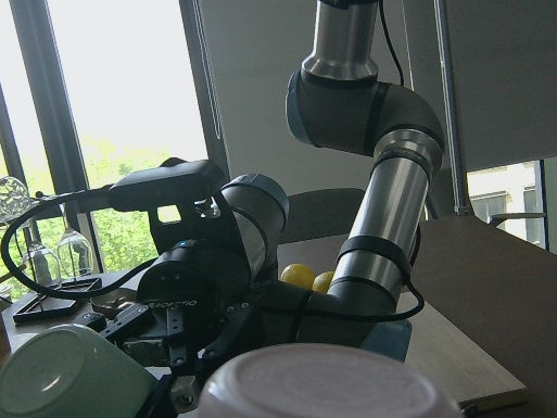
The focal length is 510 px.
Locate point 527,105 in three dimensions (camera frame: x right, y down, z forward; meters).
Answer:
(1.186, -0.492, 2.433)

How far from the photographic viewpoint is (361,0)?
68.3 cm

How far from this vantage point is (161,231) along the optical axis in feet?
1.37

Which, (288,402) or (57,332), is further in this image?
(57,332)

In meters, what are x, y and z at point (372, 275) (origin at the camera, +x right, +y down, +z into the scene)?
(0.095, 0.067, 0.509)

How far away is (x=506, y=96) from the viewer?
2420 millimetres

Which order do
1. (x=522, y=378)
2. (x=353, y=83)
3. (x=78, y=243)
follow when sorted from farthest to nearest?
(x=78, y=243), (x=353, y=83), (x=522, y=378)

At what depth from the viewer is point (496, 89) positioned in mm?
2412

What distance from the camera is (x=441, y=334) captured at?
2.325 feet

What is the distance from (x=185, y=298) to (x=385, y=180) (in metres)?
0.34

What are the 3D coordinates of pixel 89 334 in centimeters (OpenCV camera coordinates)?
(-9.3, 6.2, 24.7)

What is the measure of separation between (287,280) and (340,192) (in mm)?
1055

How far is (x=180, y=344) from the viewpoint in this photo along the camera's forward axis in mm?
299

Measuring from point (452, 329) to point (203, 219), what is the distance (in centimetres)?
46.8

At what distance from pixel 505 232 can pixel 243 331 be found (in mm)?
1014

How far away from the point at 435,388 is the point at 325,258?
108.0 cm

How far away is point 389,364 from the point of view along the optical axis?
131mm

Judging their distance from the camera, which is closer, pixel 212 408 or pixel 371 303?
pixel 212 408

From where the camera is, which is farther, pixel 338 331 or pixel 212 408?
pixel 338 331

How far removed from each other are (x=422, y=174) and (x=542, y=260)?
0.48 meters

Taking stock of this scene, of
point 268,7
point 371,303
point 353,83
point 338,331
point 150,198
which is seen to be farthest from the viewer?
point 268,7

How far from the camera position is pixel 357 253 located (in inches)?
20.94

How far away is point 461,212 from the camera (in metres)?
1.39
